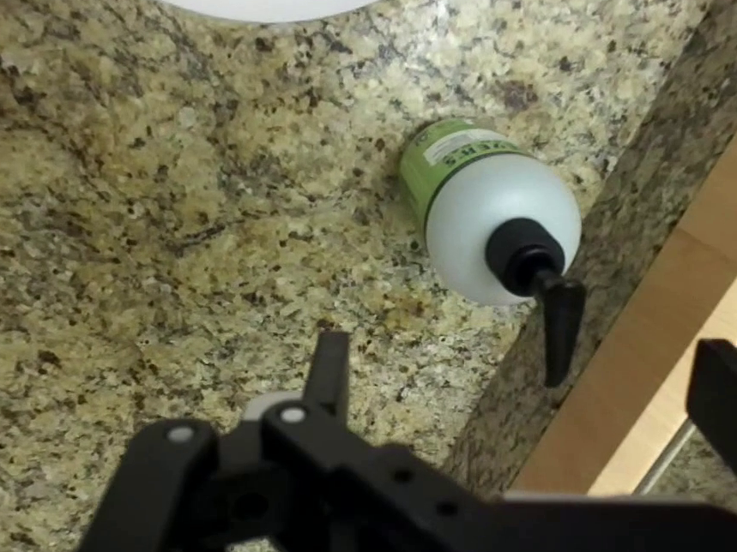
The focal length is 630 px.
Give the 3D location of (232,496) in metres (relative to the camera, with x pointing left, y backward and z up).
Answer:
(0.023, -0.111, -0.039)

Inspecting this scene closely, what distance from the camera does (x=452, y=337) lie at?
41.3 cm

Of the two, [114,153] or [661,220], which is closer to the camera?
[661,220]

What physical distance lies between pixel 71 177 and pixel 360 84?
166 millimetres

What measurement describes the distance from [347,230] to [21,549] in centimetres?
32.9

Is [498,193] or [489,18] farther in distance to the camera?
[489,18]

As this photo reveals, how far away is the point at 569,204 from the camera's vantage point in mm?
254

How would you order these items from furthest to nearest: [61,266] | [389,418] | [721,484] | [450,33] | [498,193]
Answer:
[721,484], [389,418], [61,266], [450,33], [498,193]

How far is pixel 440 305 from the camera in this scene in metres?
0.403

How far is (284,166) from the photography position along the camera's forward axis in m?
0.361

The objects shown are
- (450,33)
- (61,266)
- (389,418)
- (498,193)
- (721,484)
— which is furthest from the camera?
(721,484)

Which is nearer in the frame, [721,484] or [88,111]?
[88,111]

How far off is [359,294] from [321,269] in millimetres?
29

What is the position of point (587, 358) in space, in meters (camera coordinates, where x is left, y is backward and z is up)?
(-0.119, -0.335, -0.045)

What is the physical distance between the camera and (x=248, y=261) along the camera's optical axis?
0.383 metres

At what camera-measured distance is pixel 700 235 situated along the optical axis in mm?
286

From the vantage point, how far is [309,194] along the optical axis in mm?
368

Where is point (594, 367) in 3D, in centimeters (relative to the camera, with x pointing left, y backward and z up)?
(-12.0, -32.7, -4.9)

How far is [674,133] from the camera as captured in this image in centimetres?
33.2

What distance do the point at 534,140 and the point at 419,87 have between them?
7.4 centimetres

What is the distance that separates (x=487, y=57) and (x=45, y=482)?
1.294 ft

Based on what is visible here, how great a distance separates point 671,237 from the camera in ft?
0.997

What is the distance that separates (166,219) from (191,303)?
2.15 inches
